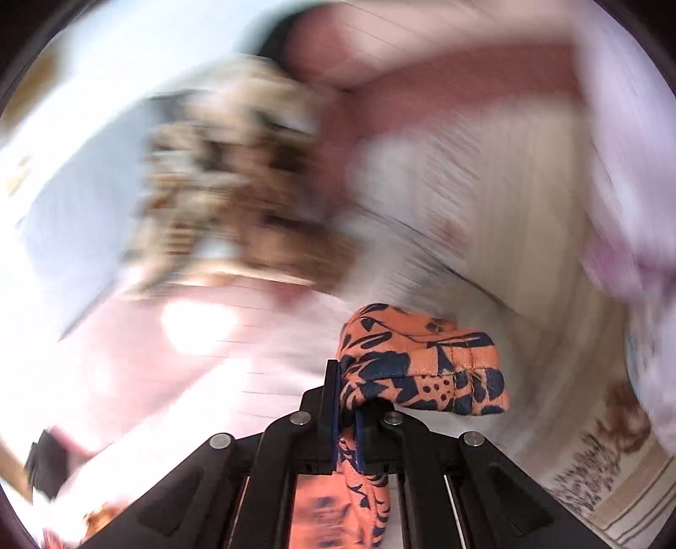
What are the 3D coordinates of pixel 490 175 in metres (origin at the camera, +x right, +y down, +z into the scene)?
(0.170, -0.141, 0.242)

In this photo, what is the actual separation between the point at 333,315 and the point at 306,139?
0.297 m

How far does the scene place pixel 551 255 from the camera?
0.193 m

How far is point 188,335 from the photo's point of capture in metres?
0.399

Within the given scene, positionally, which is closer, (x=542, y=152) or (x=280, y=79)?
(x=542, y=152)

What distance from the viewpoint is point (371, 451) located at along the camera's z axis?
0.069m

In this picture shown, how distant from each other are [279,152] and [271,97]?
92 mm

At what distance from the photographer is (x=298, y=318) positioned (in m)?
0.477

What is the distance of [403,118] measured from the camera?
0.315 meters

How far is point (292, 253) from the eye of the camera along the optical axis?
344 millimetres

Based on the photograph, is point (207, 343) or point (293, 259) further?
point (207, 343)

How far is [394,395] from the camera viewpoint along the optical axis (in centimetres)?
8.8

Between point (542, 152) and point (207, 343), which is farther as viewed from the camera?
point (207, 343)

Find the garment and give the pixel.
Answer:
[426, 363]

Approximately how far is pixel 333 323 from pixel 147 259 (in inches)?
13.50

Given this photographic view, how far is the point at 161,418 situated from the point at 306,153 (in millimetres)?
551

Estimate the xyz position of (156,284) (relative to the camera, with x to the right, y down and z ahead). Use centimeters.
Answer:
(-31.0, -2.2, 35.0)

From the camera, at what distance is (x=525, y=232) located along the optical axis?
21.8cm
